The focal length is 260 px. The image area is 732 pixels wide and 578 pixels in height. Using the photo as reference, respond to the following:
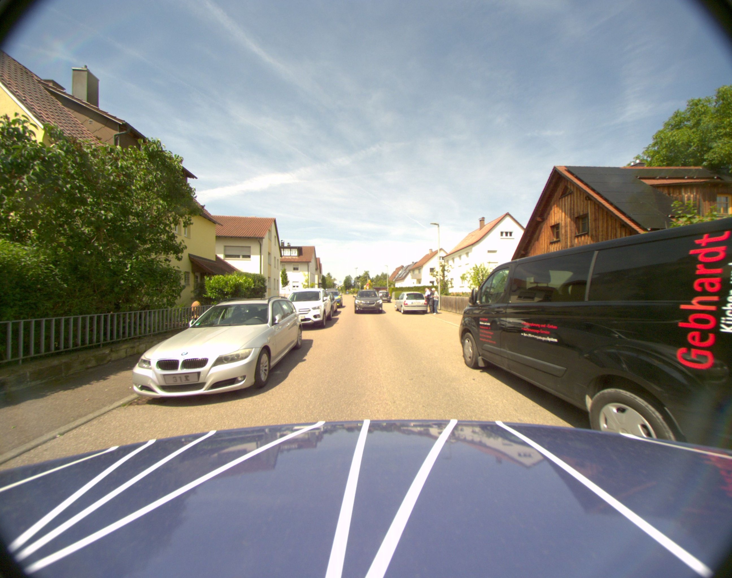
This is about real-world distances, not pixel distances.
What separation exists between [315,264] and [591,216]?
4267cm

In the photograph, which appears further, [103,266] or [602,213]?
[602,213]

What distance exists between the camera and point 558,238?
18176 mm

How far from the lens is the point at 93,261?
21.4ft

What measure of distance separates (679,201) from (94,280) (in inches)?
951

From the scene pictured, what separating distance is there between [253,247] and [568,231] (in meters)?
25.4

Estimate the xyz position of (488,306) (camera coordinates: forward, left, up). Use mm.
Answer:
(4392, -2073, -259)

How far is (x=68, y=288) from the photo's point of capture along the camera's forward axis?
4.81 metres

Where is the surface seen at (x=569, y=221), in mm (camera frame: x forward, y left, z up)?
(16709, -13116, 4604)

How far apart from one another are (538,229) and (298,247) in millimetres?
34624

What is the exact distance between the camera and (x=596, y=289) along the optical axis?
7.67ft

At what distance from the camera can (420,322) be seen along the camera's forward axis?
13.1m

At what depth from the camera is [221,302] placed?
1110 cm

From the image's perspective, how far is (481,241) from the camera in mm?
31087

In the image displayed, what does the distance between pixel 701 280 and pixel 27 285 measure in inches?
324

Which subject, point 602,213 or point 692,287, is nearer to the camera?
point 692,287

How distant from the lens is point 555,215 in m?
17.9

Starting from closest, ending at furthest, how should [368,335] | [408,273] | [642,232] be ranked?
[368,335]
[642,232]
[408,273]

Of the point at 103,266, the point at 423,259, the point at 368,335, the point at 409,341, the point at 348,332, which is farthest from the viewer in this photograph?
the point at 423,259

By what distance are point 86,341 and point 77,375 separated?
721 millimetres

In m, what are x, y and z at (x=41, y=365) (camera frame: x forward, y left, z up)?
(4.72, 5.98, -1.36)

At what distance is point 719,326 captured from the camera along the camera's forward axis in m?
1.56

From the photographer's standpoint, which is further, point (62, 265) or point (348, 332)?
point (348, 332)
